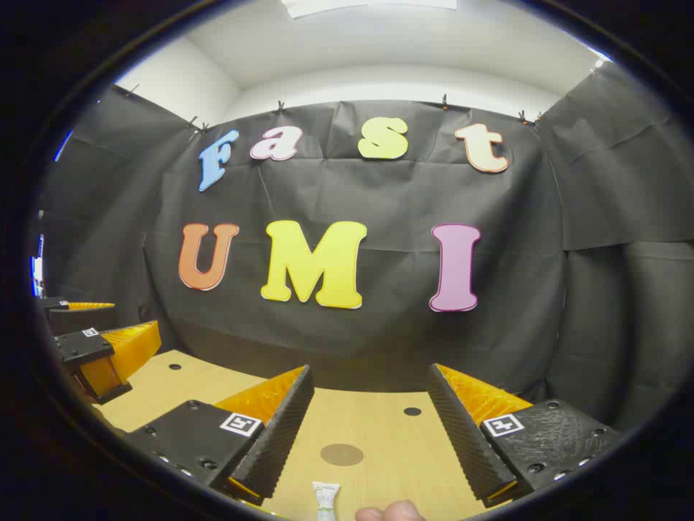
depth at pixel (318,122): 94.3 cm
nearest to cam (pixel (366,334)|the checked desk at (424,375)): not in the image
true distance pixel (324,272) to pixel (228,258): 41.6 cm
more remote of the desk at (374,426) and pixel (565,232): pixel (565,232)
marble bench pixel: marble bench not visible
